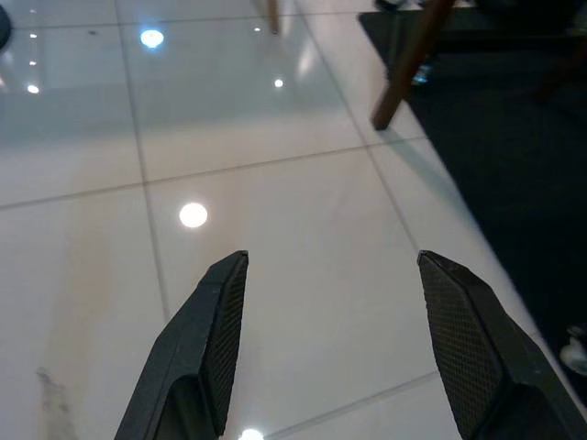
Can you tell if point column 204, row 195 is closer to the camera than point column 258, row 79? yep
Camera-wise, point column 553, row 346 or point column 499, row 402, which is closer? Checking point column 553, row 346 against point column 499, row 402, the one with less depth is point column 499, row 402.
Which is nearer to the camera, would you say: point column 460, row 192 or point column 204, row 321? Between point column 460, row 192 and point column 204, row 321, the one closer to the camera is point column 204, row 321.
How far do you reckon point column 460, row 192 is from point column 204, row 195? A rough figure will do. Measured in 3D, the distance from point column 460, row 192 to point column 204, row 195 is 63 centimetres.
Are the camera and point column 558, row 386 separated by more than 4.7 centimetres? yep
